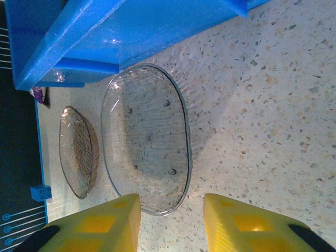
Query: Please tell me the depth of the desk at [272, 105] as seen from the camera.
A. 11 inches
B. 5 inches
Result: B
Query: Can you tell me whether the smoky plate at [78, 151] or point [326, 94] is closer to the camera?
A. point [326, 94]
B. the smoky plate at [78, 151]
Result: A
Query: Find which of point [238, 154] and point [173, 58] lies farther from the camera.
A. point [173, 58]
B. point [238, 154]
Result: A
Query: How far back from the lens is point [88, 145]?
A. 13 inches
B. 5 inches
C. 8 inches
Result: A
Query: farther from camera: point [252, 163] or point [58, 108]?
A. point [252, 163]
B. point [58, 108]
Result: B
